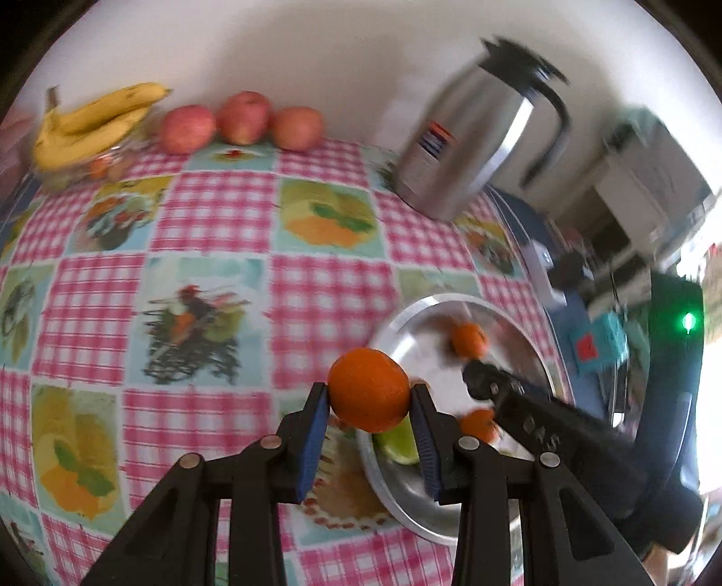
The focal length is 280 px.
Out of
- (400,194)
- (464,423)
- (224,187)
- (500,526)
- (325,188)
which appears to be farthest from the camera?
(400,194)

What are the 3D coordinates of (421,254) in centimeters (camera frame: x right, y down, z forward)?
(6.3, -7.1, 30.5)

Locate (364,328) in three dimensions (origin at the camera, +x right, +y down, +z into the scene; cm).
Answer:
(-0.1, 1.0, 23.9)

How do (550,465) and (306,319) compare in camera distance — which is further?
(306,319)

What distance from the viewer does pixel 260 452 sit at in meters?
0.074

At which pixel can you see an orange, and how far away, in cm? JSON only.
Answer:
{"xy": [368, 388], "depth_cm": 11.2}

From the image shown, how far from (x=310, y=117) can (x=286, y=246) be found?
0.638 feet

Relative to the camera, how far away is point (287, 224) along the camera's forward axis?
25.7cm

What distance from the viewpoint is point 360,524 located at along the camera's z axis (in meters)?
0.164

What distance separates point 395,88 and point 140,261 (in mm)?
401

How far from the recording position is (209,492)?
6.1 centimetres

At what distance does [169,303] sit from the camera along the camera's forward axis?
0.184 metres

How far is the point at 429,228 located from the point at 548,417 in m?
0.297

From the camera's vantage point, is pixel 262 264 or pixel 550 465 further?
pixel 262 264

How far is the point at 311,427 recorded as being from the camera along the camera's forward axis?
0.089 metres

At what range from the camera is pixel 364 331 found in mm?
238

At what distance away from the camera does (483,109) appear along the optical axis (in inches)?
8.97

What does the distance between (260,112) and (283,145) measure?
0.197 feet
